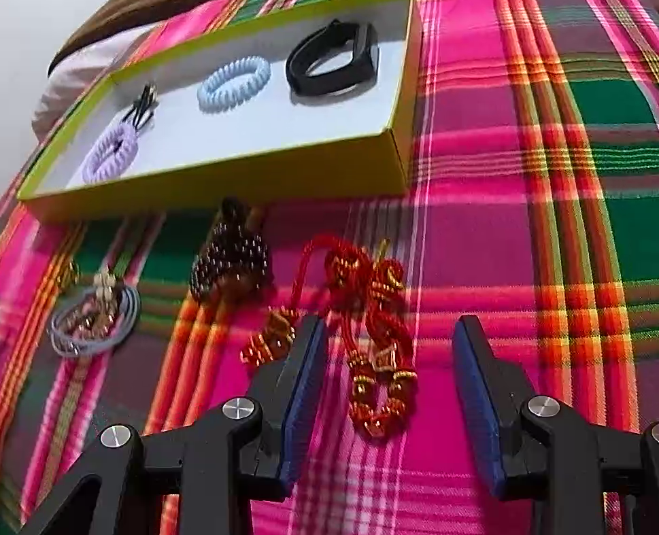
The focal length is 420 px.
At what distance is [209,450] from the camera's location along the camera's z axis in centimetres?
7.1

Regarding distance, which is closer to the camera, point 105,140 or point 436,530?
point 436,530

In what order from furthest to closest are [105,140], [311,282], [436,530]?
[105,140] → [311,282] → [436,530]

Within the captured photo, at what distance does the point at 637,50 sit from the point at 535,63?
0.216ft

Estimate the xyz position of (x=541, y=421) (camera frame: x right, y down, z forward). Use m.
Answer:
(0.040, 0.031, 0.071)

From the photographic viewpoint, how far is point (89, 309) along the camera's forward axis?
19.7 centimetres

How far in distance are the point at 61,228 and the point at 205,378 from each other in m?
0.193

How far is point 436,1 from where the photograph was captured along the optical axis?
256 mm

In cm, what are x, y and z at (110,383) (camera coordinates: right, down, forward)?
(-10.2, 5.5, 16.9)

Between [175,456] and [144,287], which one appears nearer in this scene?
[175,456]

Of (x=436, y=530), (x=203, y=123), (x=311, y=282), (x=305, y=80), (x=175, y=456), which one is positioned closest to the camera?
(x=175, y=456)

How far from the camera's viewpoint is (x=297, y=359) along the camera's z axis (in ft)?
0.331

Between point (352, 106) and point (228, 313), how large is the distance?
123 mm

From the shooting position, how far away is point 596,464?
5.7cm

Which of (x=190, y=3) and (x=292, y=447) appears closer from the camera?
(x=292, y=447)

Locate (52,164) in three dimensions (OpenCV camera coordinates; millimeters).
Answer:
(-226, -74, 276)

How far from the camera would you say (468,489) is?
0.339 ft

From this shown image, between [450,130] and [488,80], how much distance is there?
4.3 centimetres

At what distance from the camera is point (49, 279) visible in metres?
0.233

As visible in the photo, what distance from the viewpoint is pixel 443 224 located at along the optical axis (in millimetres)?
154

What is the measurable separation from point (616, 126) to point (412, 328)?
128 mm

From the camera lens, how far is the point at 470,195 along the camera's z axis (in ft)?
0.513

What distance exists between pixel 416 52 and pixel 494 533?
21.5 centimetres
